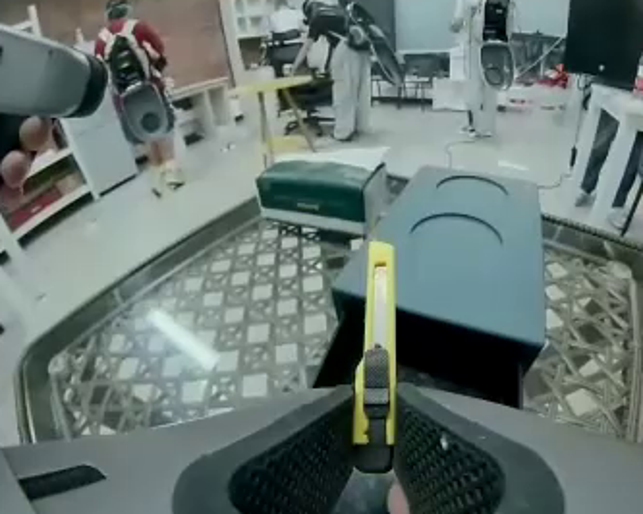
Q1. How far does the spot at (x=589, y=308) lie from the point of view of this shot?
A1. 0.23 m

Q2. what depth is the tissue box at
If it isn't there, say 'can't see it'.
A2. 0.35 m

